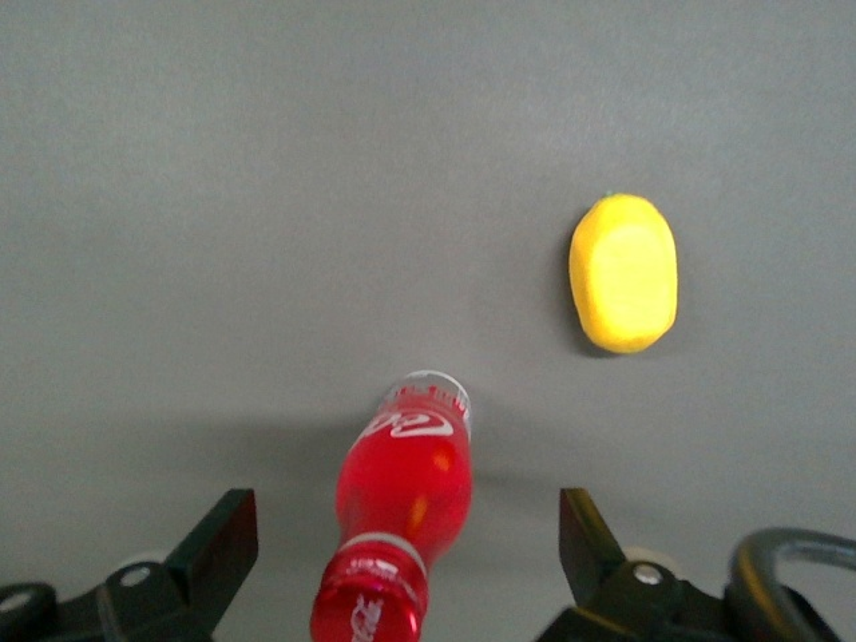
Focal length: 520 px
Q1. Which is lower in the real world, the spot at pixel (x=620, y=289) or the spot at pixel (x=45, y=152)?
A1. It's the spot at pixel (x=45, y=152).

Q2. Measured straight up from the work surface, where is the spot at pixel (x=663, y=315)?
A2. It's 3.8 cm up.

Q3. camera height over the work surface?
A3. It's 29.8 cm up.

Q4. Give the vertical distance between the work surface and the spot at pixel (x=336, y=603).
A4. Its height is 18.5 cm.

